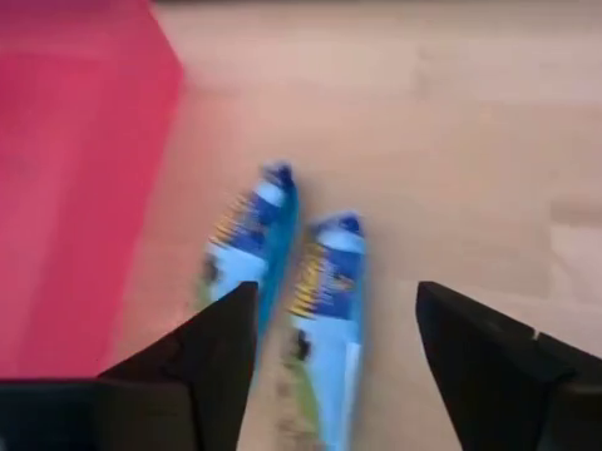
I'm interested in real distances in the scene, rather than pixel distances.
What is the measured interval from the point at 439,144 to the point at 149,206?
167mm

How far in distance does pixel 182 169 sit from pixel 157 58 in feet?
0.206

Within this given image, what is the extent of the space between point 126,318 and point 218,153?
108 mm

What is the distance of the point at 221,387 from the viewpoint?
7.1 centimetres

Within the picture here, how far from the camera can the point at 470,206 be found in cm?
19.7

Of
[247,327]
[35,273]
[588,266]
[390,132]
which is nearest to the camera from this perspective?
[247,327]

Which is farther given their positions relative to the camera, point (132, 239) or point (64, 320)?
point (132, 239)

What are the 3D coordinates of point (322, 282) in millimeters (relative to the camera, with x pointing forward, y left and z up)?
(180, -10, -25)

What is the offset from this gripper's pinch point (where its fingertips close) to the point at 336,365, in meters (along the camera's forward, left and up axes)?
(0.067, -0.005, -0.041)

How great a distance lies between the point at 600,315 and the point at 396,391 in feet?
0.310

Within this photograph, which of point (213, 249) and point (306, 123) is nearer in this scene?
point (213, 249)

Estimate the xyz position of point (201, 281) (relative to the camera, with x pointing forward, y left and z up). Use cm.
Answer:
(19.5, 4.8, -2.7)

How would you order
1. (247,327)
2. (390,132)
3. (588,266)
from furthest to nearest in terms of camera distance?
(390,132)
(588,266)
(247,327)

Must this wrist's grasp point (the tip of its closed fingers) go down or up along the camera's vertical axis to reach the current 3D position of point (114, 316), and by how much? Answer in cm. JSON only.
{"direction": "down", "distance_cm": 3.2}

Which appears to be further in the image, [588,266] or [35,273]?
[35,273]

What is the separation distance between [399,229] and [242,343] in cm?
13.6

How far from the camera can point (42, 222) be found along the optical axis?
10.12 inches

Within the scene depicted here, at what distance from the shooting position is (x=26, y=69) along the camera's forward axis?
0.290 meters

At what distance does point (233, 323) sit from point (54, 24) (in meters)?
0.293

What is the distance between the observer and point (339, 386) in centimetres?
17.5

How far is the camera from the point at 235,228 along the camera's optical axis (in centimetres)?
19.3

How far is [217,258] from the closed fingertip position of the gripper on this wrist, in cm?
9.7

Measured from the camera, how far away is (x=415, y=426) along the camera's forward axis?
0.599 ft

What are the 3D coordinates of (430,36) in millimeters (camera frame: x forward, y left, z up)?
(220, -70, 103)

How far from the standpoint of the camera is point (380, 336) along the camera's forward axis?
19.4 cm

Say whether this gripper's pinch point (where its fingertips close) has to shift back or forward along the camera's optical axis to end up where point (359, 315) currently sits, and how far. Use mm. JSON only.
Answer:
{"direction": "forward", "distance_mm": 73}

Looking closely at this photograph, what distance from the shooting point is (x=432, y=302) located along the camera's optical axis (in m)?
0.097
